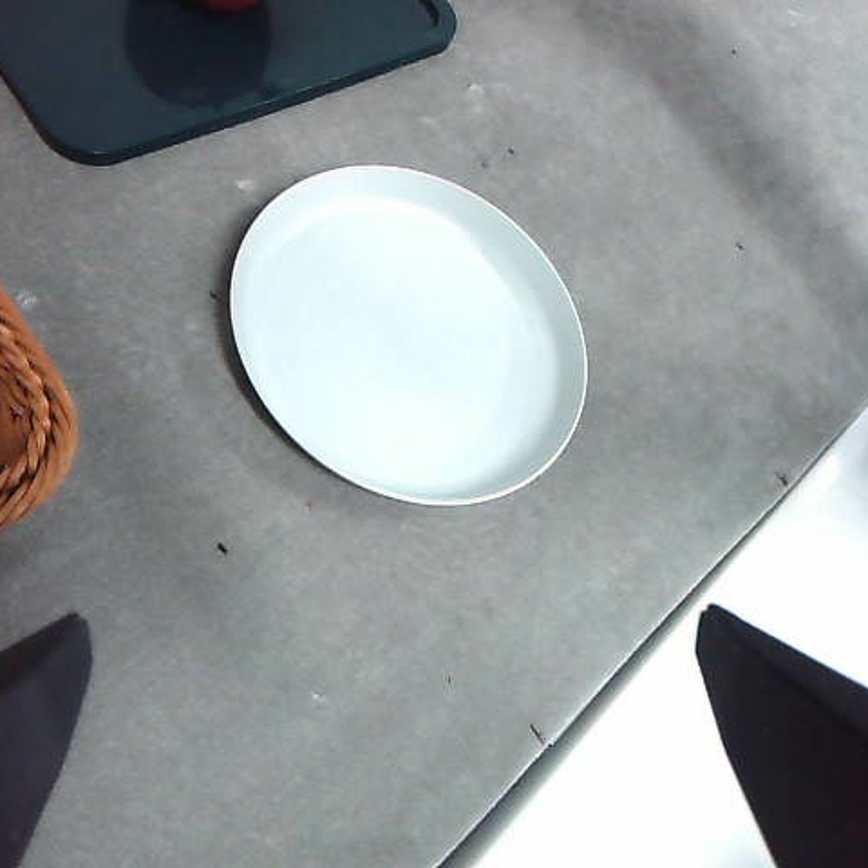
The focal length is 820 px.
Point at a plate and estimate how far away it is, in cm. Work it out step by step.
Position in the image: (405, 330)
Edges: (272, 199), (543, 470)
Size in the image = sqrt((543 - 272)^2 + (470 - 199)^2) = 383 px
True size ≈ 18.9 cm
Depth = focal length * true size / size in the image = 820 * 18.9 / 383 = 40.5 cm
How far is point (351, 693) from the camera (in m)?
0.344
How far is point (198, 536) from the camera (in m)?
0.345
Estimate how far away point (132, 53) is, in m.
0.419
